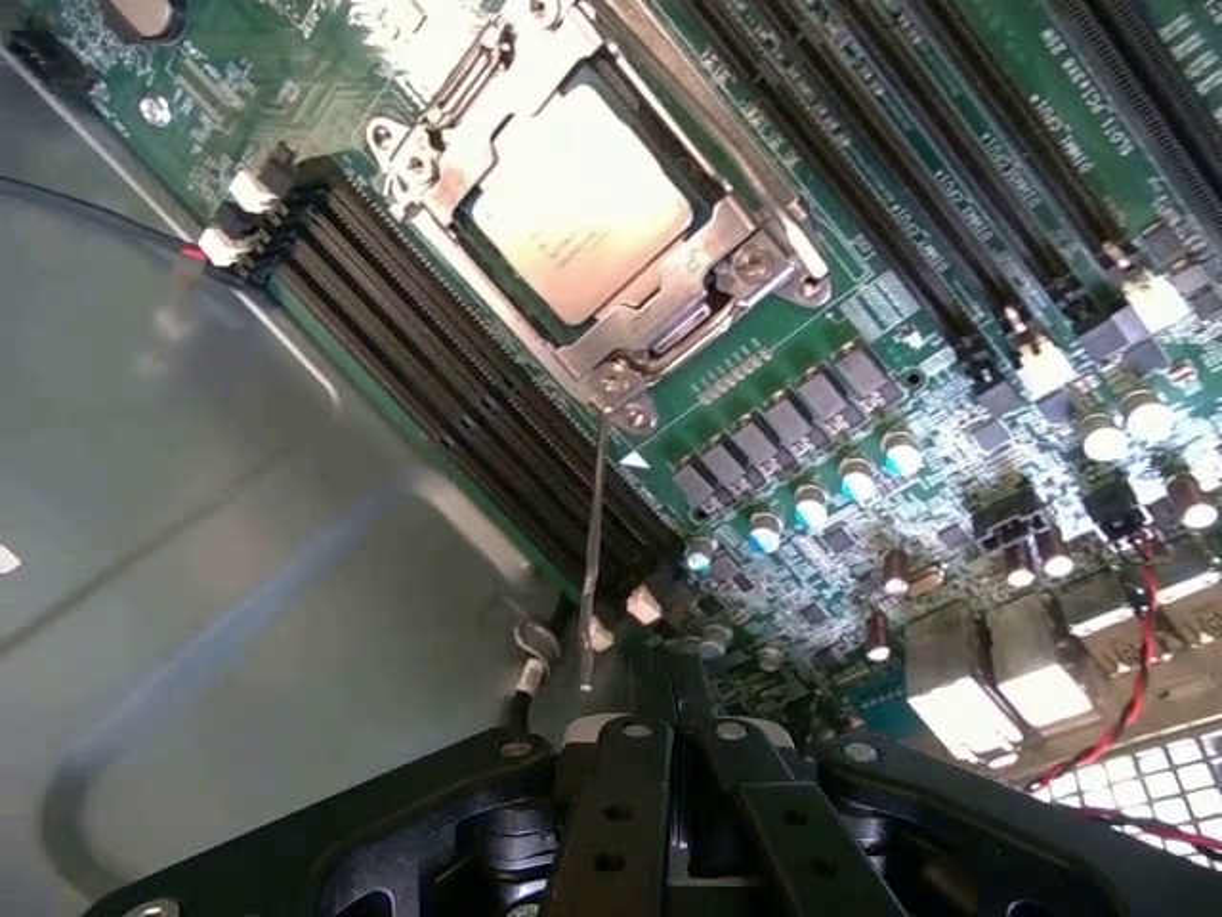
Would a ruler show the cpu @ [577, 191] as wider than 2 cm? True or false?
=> true
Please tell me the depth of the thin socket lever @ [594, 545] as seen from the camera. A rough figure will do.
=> about 0.22 m
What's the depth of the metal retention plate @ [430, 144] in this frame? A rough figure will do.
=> about 0.18 m
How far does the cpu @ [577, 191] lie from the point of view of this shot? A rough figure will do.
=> about 0.17 m
